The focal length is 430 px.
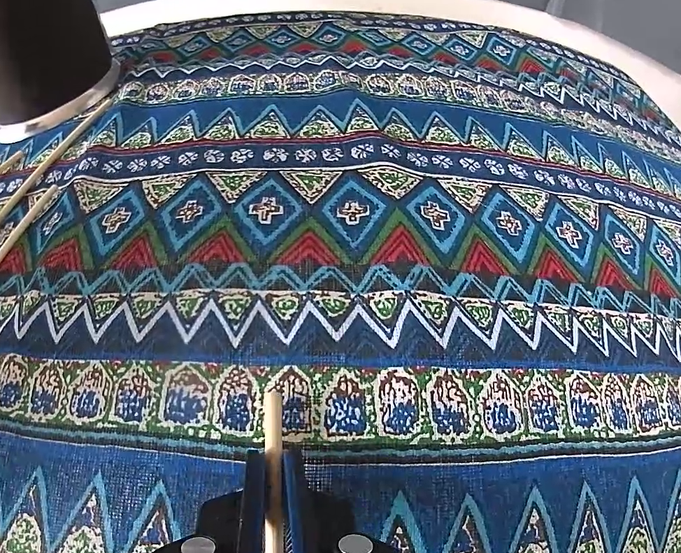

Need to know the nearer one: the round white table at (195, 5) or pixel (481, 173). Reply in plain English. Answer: In the depth comparison of the round white table at (195, 5) and pixel (481, 173), the closer one is pixel (481, 173).
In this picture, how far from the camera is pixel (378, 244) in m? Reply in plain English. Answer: Pixel (378, 244) is at a depth of 0.176 m.
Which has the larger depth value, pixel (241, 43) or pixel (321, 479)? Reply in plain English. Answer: In this photo, of pixel (241, 43) and pixel (321, 479), the more distant one is pixel (241, 43).
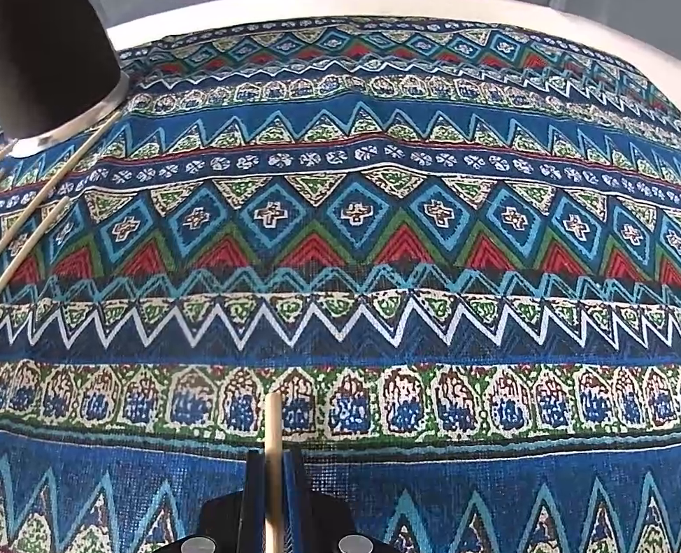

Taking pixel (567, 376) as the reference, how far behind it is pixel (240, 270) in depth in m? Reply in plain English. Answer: Compared with pixel (567, 376), pixel (240, 270) is farther from the lens by 0.028 m.
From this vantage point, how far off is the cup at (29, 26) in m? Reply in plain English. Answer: The z-distance from the camera to the cup at (29, 26) is 0.190 m.
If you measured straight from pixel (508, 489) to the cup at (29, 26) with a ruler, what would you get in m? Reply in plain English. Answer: The Euclidean distance from pixel (508, 489) to the cup at (29, 26) measures 0.349 m.
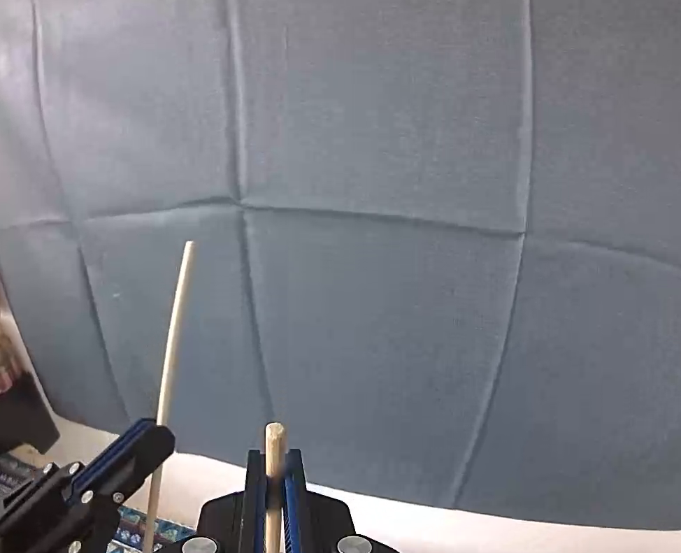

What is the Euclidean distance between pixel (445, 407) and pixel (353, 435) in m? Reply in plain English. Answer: A straight line from pixel (445, 407) to pixel (353, 435) would be 0.097 m long.
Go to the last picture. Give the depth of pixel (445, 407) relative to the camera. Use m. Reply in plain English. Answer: The range from the camera to pixel (445, 407) is 0.353 m.
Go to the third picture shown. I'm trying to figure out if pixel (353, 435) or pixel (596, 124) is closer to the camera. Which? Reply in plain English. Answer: In the comparison between pixel (353, 435) and pixel (596, 124), the closer to the camera is pixel (596, 124).
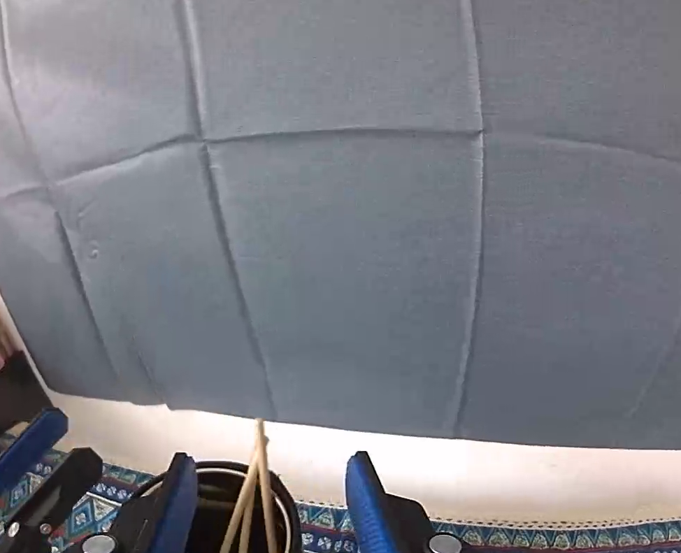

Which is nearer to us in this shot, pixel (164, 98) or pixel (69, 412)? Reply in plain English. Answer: Checking pixel (164, 98) against pixel (69, 412), the one with less depth is pixel (164, 98).
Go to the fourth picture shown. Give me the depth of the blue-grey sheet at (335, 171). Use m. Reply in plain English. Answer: The blue-grey sheet at (335, 171) has a depth from the camera of 0.315 m.
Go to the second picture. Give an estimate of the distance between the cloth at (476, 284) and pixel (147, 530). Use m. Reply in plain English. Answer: The distance from the cloth at (476, 284) to pixel (147, 530) is 0.149 m.
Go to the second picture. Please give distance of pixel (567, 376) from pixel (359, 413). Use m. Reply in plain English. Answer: Taking depth into account, pixel (567, 376) and pixel (359, 413) are 0.080 m apart.
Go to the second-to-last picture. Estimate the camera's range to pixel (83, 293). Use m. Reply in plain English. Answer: Seen from the camera, pixel (83, 293) lies at a depth of 0.404 m.
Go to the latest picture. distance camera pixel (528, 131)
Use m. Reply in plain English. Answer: The distance from the camera to pixel (528, 131) is 0.276 m.
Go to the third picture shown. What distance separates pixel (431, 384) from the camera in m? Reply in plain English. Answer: The distance from the camera to pixel (431, 384) comes out to 0.347 m.
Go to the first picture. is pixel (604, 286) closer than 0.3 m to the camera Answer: Yes.
